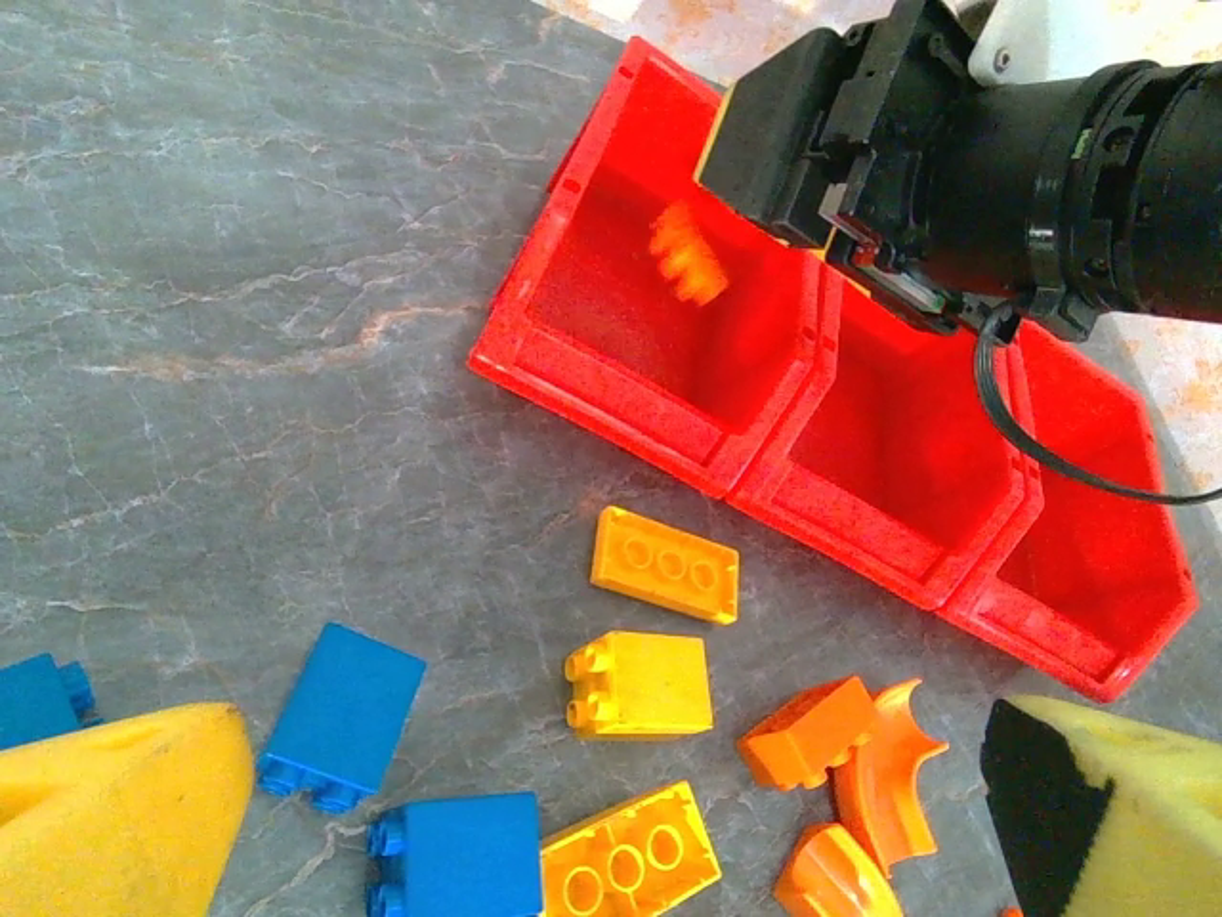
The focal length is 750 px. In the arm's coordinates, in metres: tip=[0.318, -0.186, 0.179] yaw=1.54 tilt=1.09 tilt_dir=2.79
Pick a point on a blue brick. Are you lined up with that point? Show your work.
Blue brick: pixel (329, 749)
Going straight down, the gripper lands at: (327, 837)
Gap right in the image ≈ -0.010 m
Gap up in the image ≈ 0.019 m
Image right, in the arm's axes = (cos(yaw), sin(yaw)) = (cos(1.54), sin(1.54)) = (0.031, 1.000)
Image up, in the arm's axes = (-sin(yaw), cos(yaw)) = (-1.000, 0.031)
Move = gap right * image right + gap up * image up = -0.010 * (0.031, 1.000) + 0.019 * (-1.000, 0.031) = (-0.019, -0.009) m
Target = tip + move = (0.318, -0.186) + (-0.019, -0.009) = (0.299, -0.195) m
Distance to move = sqrt((-0.019)^2 + (-0.009)^2) = 0.021 m
Lined up (within 0.02 m)? 0.021 >= 0.02, so no
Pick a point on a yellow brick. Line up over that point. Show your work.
Yellow brick: pixel (638, 682)
Going straight down, the gripper lands at: (327, 837)
Gap right in the image ≈ 0.087 m
Gap up in the image ≈ 0.049 m
Image right, in the arm's axes = (cos(yaw), sin(yaw)) = (cos(1.54), sin(1.54)) = (0.031, 1.000)
Image up, in the arm's axes = (-sin(yaw), cos(yaw)) = (-1.000, 0.031)
Move = gap right * image right + gap up * image up = 0.087 * (0.031, 1.000) + 0.049 * (-1.000, 0.031) = (-0.046, 0.089) m
Target = tip + move = (0.318, -0.186) + (-0.046, 0.089) = (0.272, -0.097) m
Distance to move = sqrt((-0.046)^2 + 0.089^2) = 0.100 m
Lined up before moving (within 0.02 m)? 0.100 >= 0.02, so no
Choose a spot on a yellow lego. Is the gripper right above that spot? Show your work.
Yellow lego: pixel (652, 562)
Going straight down, the gripper lands at: (327, 837)
Gap right in the image ≈ 0.107 m
Gap up in the image ≈ 0.103 m
Image right, in the arm's axes = (cos(yaw), sin(yaw)) = (cos(1.54), sin(1.54)) = (0.031, 1.000)
Image up, in the arm's axes = (-sin(yaw), cos(yaw)) = (-1.000, 0.031)
Move = gap right * image right + gap up * image up = 0.107 * (0.031, 1.000) + 0.103 * (-1.000, 0.031) = (-0.100, 0.110) m
Target = tip + move = (0.318, -0.186) + (-0.100, 0.110) = (0.218, -0.076) m
Distance to move = sqrt((-0.100)^2 + 0.110^2) = 0.149 m
Lined up (within 0.02 m)? 0.149 >= 0.02, so no
